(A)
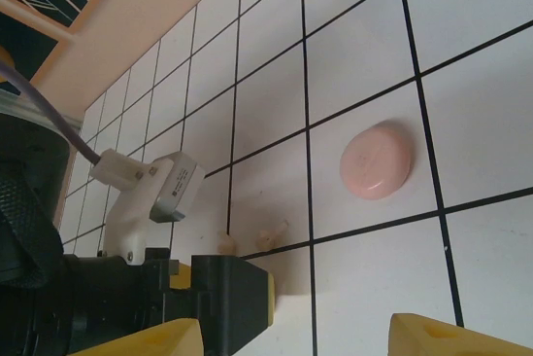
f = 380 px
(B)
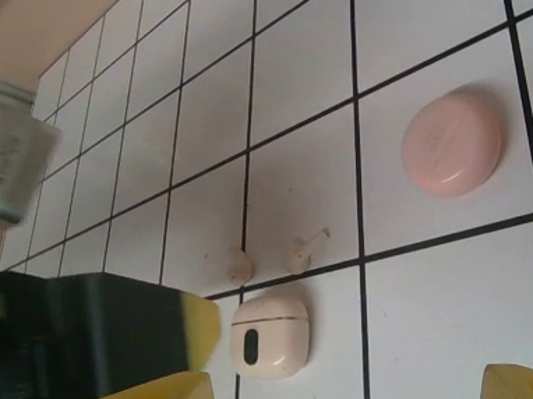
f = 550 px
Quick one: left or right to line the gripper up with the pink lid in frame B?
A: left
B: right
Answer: B
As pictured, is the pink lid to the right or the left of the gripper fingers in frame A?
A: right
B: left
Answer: A
